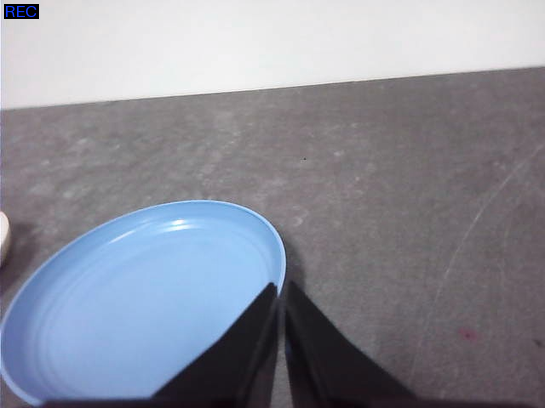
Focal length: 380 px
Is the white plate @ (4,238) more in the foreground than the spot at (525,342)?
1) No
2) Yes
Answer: 1
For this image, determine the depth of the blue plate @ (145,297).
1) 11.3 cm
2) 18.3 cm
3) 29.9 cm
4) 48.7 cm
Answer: 3
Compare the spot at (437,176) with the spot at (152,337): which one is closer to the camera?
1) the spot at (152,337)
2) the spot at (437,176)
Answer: 1
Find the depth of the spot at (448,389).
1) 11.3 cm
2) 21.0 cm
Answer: 2
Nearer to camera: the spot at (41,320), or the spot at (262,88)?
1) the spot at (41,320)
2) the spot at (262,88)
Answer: 1
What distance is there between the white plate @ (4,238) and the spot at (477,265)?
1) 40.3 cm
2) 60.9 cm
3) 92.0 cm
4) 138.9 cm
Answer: 1
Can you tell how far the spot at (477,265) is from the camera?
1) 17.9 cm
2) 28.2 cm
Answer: 2
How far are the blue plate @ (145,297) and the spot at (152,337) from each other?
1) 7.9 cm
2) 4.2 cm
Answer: 2
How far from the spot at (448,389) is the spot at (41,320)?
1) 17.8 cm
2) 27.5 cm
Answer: 2
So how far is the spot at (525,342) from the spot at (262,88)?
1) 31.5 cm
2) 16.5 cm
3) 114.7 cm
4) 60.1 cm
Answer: 4
